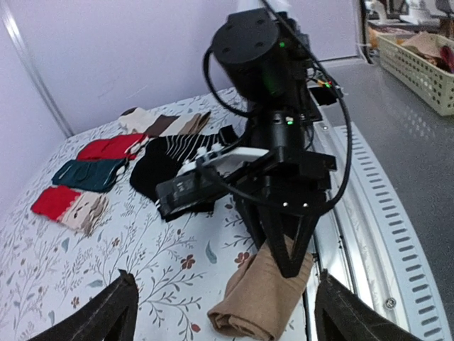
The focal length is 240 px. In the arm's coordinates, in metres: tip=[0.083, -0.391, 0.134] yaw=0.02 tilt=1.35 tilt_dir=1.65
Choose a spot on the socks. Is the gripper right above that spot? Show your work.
Socks: pixel (255, 303)
Going straight down, the gripper lands at: (256, 330)
Offset right in the image ~ 0.000 m
Offset up in the image ~ 0.020 m
Image right, in the arm's axes = (cos(yaw), sin(yaw)) = (cos(0.02), sin(0.02)) = (1.000, 0.020)
Image up, in the arm's axes = (-sin(yaw), cos(yaw)) = (-0.020, 1.000)
Move = offset right * image right + offset up * image up = 0.000 * (1.000, 0.020) + 0.020 * (-0.020, 1.000) = (0.000, 0.020) m
New position = tip + move = (0.083, -0.391) + (0.000, 0.020) = (0.083, -0.371) m
Distance to move = sqrt(0.000**2 + 0.020**2) = 0.02000 m
Lined up (within 0.02 m)? 0.02000 >= 0.02, so no
